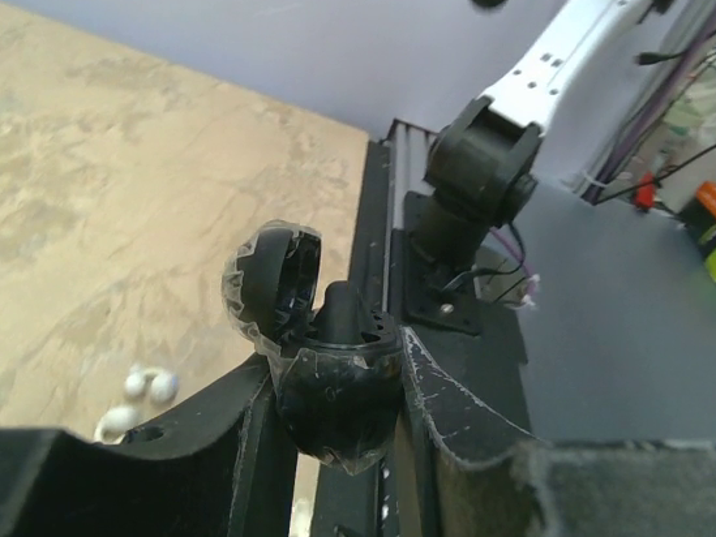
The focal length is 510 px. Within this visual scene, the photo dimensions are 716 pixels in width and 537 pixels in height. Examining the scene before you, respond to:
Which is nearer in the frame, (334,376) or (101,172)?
(334,376)

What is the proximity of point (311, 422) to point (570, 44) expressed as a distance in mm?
424

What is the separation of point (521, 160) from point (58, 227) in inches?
13.80

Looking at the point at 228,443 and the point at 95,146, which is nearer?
the point at 228,443

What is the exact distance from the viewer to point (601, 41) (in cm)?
40.9

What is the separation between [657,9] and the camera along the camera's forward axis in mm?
447

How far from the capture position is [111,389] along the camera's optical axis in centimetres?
30.2

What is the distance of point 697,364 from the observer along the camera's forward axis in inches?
19.97

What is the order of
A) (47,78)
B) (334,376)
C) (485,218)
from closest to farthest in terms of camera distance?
1. (334,376)
2. (485,218)
3. (47,78)

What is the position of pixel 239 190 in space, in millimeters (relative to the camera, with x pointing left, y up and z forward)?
(112, 74, 485)

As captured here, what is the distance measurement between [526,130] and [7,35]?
55.9cm

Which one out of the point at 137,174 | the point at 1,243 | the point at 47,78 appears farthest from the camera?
the point at 47,78

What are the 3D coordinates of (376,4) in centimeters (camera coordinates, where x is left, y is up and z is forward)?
(-2.3, 32.7, 61.8)

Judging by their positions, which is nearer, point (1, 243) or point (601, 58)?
point (1, 243)

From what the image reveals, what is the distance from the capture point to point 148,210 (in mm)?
423

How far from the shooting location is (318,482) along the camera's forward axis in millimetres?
301

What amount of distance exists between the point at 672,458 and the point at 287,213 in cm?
46.4

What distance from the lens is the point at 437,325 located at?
1.385ft

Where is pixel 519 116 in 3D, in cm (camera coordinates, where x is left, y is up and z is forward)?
(-12.8, 12.0, 39.4)

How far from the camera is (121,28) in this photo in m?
0.66

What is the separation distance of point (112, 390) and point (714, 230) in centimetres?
76.9

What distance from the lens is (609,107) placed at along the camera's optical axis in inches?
26.27

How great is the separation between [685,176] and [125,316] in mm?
812
